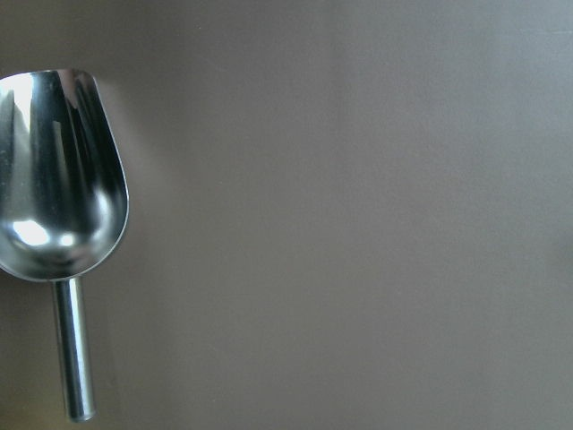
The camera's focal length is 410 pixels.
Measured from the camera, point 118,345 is 32.0 centimetres away.
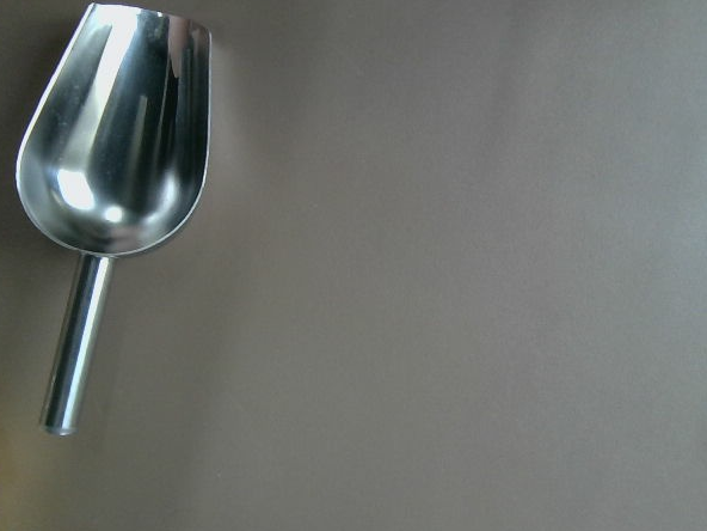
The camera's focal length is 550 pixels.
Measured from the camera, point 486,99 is 33.2 centimetres away.
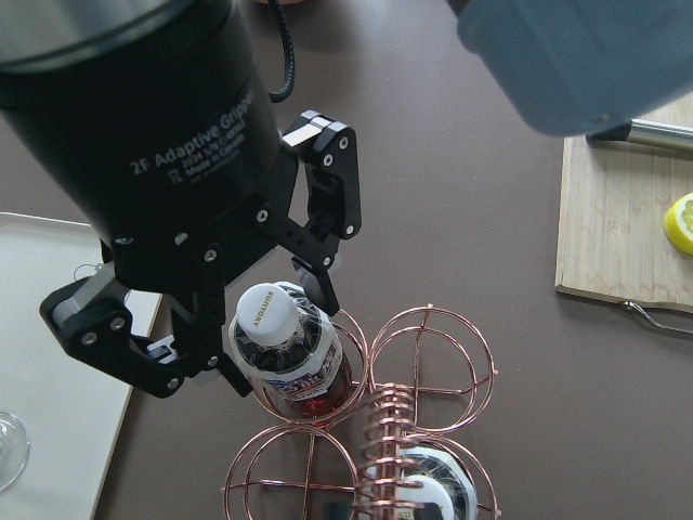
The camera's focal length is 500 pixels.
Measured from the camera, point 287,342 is 30.7 centimetres away.
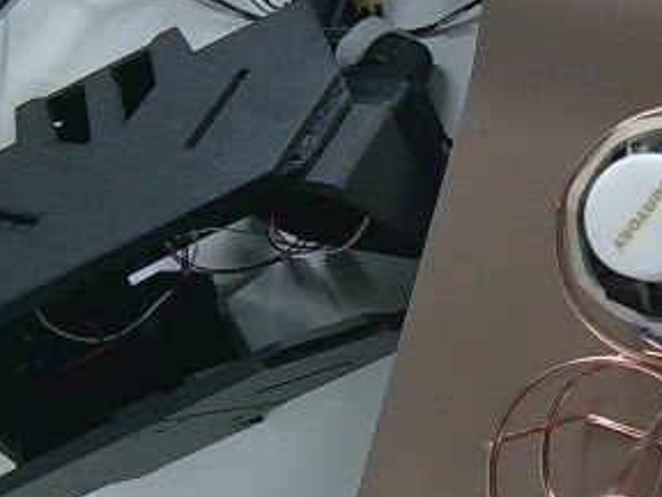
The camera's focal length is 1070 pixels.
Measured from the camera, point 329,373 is 58.3 centimetres away.
